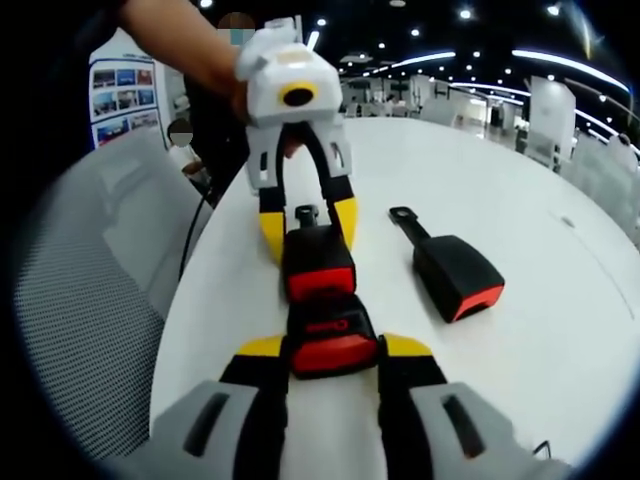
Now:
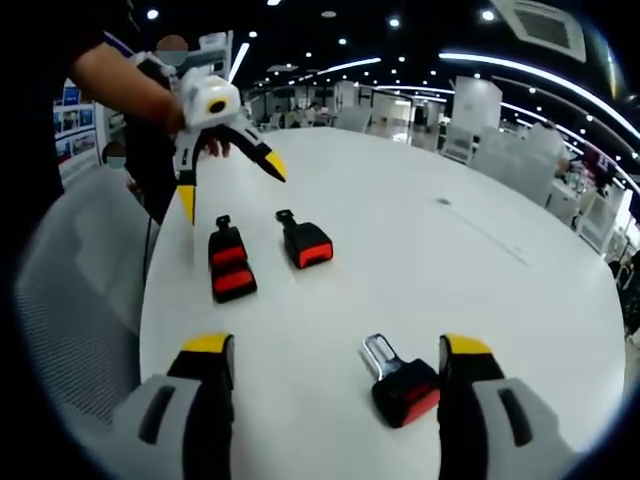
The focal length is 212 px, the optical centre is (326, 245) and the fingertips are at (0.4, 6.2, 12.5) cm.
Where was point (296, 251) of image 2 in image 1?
[454, 295]
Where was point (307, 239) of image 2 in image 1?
[469, 276]
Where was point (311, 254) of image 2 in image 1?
[476, 301]
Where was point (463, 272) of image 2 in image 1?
out of view
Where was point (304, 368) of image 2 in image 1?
out of view
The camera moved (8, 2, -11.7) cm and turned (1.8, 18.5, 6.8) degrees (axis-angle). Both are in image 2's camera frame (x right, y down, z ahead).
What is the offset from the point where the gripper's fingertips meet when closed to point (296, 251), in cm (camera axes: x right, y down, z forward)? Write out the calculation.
Same point in image 1: (454, 295)
Lens distortion: too large to triangulate
Depth by eye ≈ 24.9 cm
Right of the camera = (x - centre x) · depth / focal length = (296 - 326) · 24.9 / 212 = -3.5 cm
Down from the camera = (y - centre y) · depth / focal length = (251 - 245) · 24.9 / 212 = 0.7 cm
Offset = (right, down, depth) - fingertips = (-3.5, 0.7, 24.9) - (0.4, 6.2, 12.5) = (-3.9, -5.5, 12.4) cm
Between the fingers? no
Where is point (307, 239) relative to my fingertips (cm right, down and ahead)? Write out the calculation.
Same point in image 1: (469, 276)
Lens distortion: too large to triangulate
Depth by eye ≈ 26.1 cm
Right of the camera = (x - centre x) · depth / focal length = (307 - 326) · 26.1 / 212 = -2.3 cm
Down from the camera = (y - centre y) · depth / focal length = (239 - 245) · 26.1 / 212 = -0.7 cm
Offset = (right, down, depth) - fingertips = (-2.3, -0.7, 26.1) - (0.4, 6.2, 12.5) = (-2.7, -6.9, 13.6) cm
Between the fingers? no
